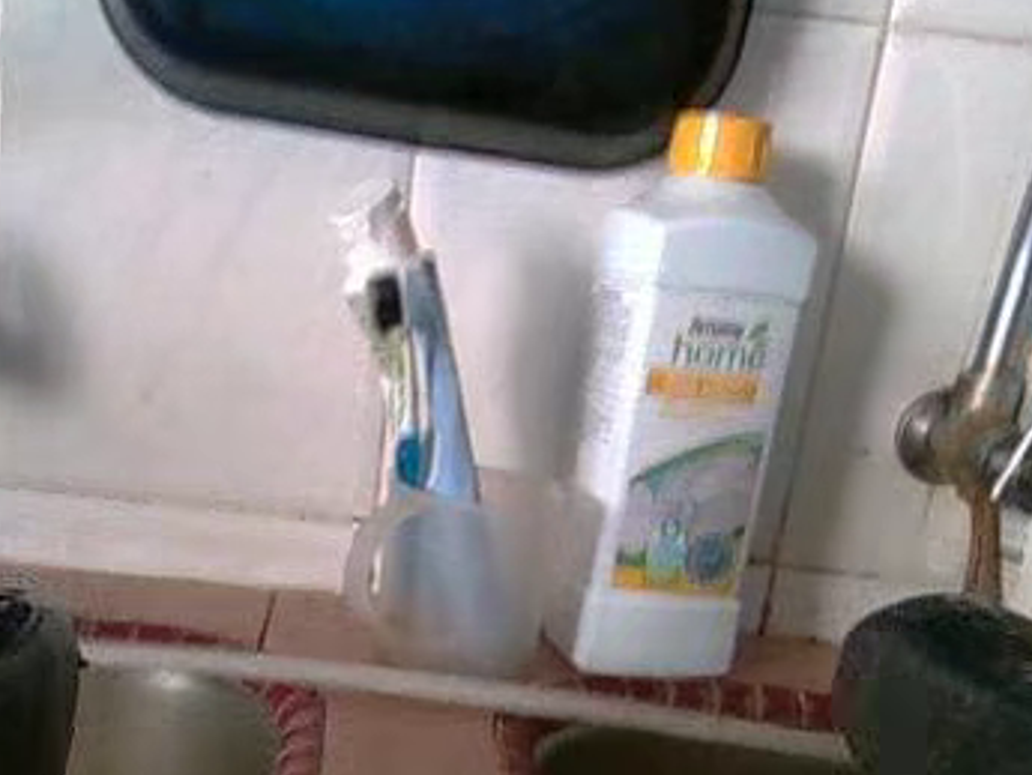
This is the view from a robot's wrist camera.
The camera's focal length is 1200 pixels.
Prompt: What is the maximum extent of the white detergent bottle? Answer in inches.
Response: close to 9.0 inches

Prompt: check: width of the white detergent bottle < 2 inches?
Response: no

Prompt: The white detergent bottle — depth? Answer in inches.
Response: Its depth is about 18.1 inches.

